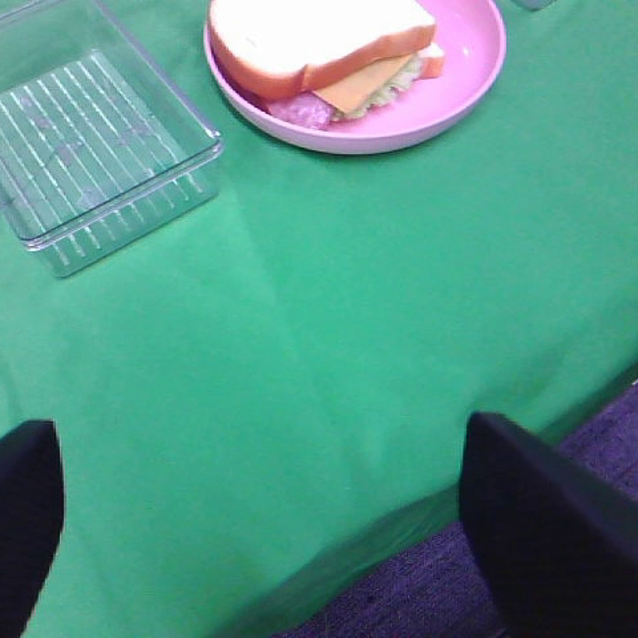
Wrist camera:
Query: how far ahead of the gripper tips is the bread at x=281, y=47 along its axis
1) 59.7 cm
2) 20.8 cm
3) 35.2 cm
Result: 3
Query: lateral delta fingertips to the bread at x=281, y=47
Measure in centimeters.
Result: 1.9 cm right.
